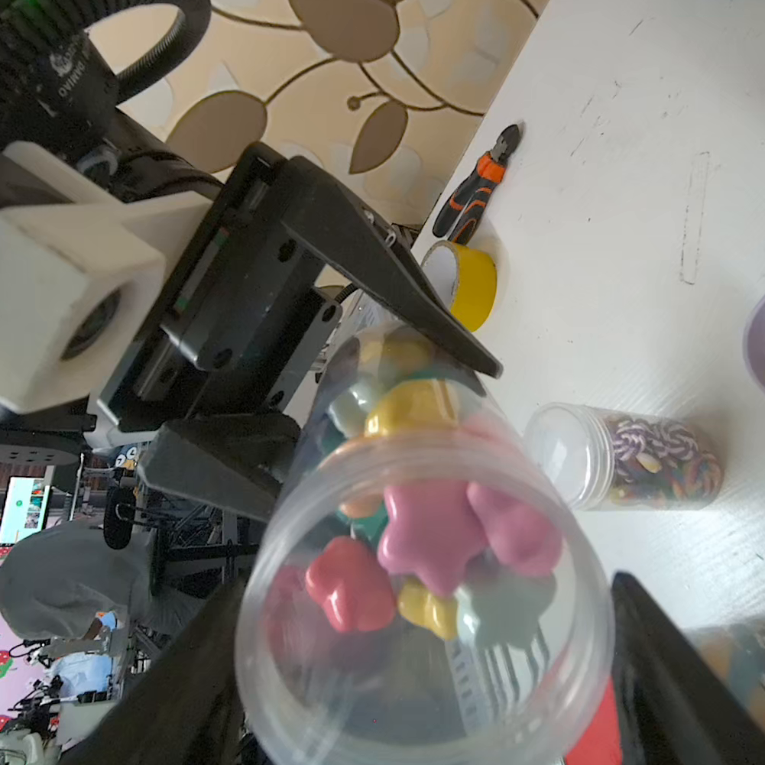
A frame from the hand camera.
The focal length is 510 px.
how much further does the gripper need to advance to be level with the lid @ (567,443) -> Something like 15.4 cm.
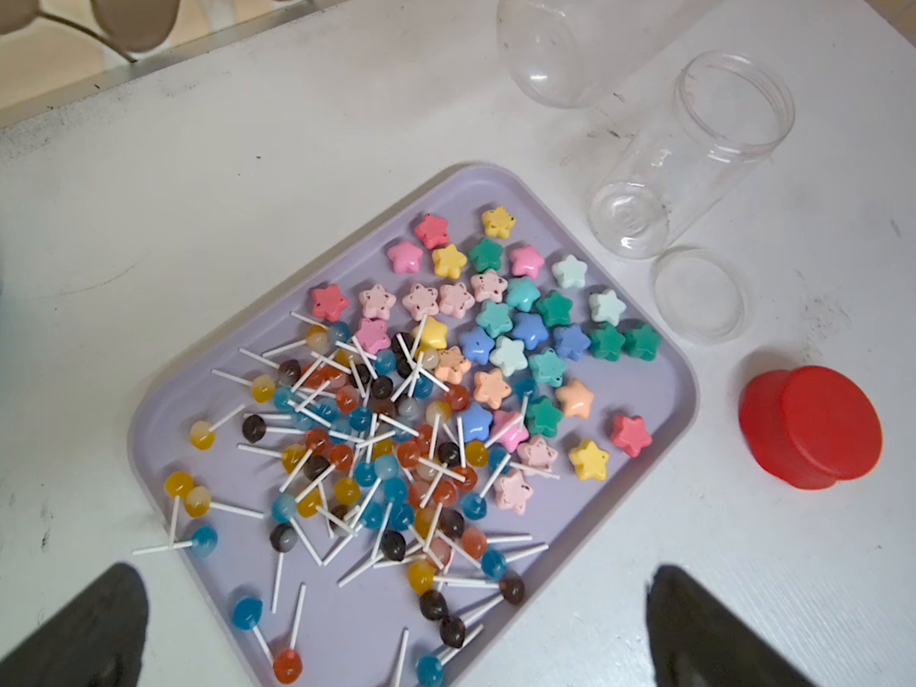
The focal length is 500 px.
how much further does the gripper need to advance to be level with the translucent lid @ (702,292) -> Something like 26.4 cm.
